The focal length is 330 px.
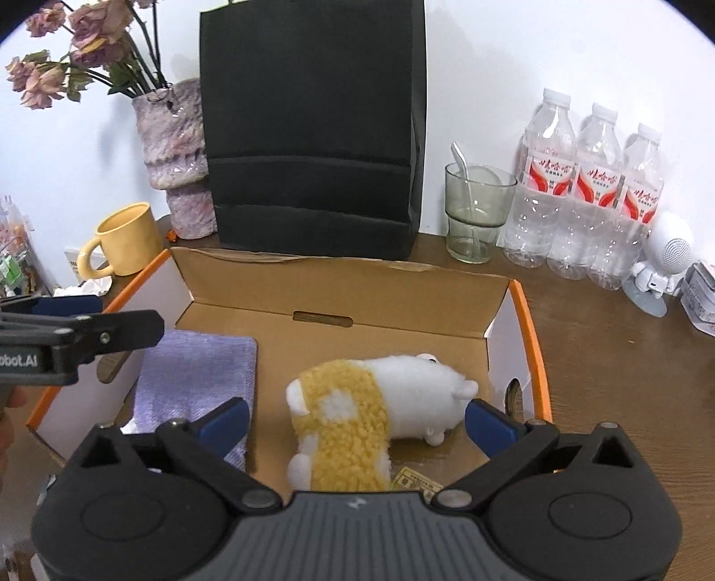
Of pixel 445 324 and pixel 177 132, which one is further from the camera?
pixel 177 132

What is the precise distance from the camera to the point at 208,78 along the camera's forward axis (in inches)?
10.78

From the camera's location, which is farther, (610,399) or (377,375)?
(610,399)

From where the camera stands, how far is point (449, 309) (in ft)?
0.903

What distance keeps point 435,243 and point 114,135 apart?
691 mm

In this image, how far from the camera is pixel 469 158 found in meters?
0.365

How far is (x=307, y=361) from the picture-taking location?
0.909ft

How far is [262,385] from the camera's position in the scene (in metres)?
0.260

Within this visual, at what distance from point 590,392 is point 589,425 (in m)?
0.037

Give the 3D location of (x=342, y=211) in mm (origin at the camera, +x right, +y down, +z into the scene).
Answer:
(-17, -119, 345)

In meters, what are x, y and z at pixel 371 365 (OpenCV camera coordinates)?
(0.008, 0.027, 0.207)

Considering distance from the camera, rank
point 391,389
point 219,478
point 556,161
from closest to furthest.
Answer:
point 219,478 < point 391,389 < point 556,161

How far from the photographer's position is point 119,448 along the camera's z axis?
6.3 cm

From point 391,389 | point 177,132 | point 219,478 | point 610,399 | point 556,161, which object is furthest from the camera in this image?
point 177,132

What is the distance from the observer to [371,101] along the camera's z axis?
0.836ft

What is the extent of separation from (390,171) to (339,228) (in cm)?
9.1

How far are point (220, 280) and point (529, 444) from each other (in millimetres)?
305

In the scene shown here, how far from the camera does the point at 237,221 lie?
393mm

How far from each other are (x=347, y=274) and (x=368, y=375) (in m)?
0.105

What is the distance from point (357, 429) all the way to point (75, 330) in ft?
0.482

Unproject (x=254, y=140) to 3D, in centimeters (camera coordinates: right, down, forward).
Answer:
(-11.6, -20.1, 31.7)

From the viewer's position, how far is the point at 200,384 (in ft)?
0.792

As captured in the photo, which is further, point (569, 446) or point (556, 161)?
point (556, 161)
